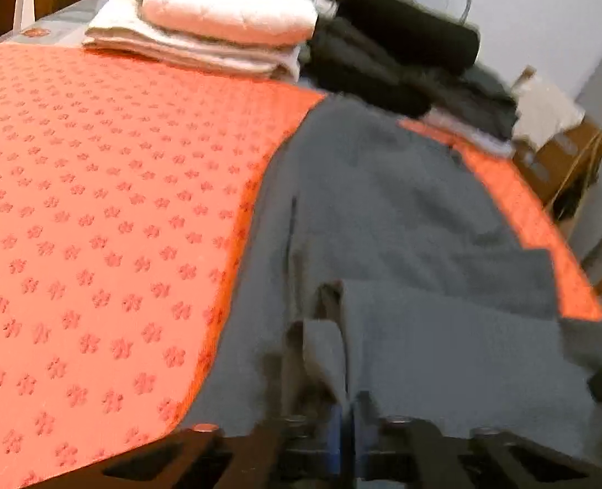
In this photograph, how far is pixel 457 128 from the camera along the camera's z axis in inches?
21.97

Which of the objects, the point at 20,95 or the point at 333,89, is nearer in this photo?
the point at 20,95

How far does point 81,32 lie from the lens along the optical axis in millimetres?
489

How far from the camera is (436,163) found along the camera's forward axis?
361 mm

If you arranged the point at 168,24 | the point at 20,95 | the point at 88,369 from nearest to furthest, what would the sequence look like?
the point at 88,369
the point at 20,95
the point at 168,24

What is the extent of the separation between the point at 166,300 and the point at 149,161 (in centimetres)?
13.7

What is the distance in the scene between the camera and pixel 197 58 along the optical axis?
0.454 metres

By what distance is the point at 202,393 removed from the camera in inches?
6.64

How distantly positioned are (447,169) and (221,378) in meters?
0.286

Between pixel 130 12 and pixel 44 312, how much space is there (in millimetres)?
406

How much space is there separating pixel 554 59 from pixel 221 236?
139.6 centimetres

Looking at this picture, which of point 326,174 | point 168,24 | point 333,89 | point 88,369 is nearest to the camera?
point 88,369

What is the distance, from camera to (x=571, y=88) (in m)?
1.189

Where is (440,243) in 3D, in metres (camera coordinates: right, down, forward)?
(0.099, -0.002, 0.286)

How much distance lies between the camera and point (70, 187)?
0.850 ft

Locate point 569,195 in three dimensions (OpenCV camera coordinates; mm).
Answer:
(673, -147, 893)

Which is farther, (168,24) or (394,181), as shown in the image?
(168,24)

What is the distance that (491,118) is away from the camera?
548 mm

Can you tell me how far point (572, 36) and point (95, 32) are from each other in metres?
1.389

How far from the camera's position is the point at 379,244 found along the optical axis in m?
0.261

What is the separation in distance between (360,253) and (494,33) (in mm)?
1208

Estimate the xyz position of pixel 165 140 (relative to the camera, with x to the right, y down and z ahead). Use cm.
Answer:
(-11.7, -9.2, 33.9)

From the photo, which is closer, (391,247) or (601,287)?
(391,247)
